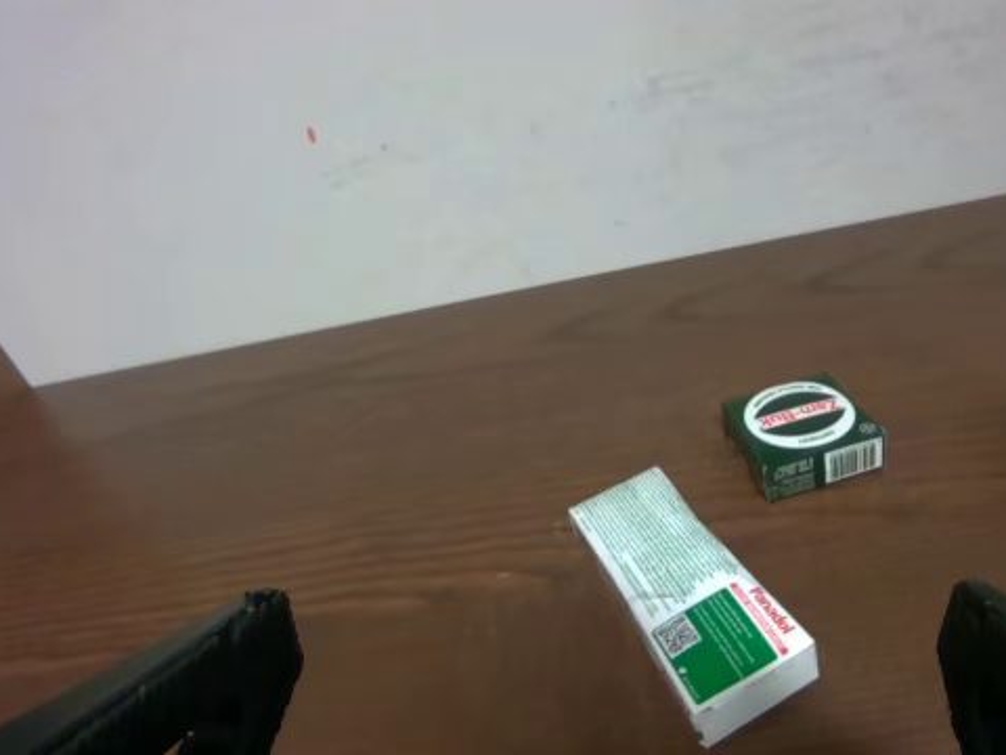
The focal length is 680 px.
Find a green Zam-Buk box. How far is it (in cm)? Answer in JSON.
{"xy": [810, 439], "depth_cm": 33.5}
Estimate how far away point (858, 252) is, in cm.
55.2
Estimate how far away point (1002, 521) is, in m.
0.301
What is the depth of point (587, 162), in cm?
56.2
